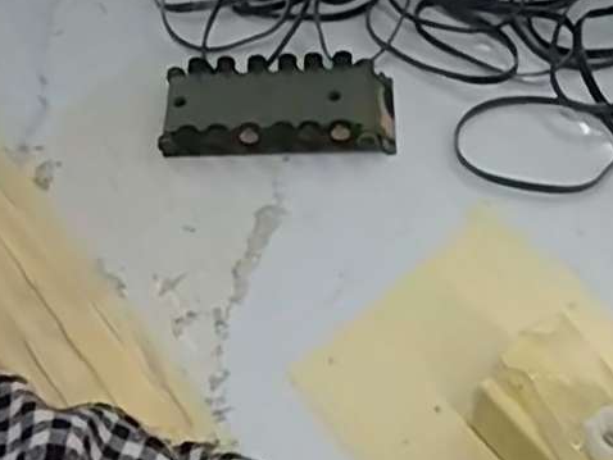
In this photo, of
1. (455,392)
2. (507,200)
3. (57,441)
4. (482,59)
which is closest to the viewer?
(57,441)

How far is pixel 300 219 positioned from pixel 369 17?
0.379 feet

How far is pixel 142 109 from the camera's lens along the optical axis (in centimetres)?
38.7

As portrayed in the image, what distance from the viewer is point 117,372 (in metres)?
0.321

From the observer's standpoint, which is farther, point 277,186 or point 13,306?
point 277,186

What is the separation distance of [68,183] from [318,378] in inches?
5.45

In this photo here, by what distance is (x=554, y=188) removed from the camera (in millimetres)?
357

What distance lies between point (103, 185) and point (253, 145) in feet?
0.211

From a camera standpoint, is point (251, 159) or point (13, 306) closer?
point (13, 306)

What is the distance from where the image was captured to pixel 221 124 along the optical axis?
1.195 feet

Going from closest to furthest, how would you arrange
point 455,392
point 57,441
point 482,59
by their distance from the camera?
point 57,441, point 455,392, point 482,59

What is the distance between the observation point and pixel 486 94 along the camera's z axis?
0.384 m

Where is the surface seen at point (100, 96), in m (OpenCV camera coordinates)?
(-0.093, -0.060, 0.400)

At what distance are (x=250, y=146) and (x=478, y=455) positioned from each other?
153 millimetres

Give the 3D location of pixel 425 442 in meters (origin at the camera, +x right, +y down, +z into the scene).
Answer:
(0.040, 0.072, 0.304)

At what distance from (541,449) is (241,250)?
13.8 centimetres

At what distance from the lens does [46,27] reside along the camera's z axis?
0.419 m

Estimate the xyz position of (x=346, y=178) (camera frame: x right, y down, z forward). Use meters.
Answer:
(0.016, -0.021, 0.364)

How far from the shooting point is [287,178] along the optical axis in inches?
14.46

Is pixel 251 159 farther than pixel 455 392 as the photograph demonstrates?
Yes

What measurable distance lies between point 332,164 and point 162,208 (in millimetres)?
72

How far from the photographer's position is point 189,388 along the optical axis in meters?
0.317

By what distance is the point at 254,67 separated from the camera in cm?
38.4
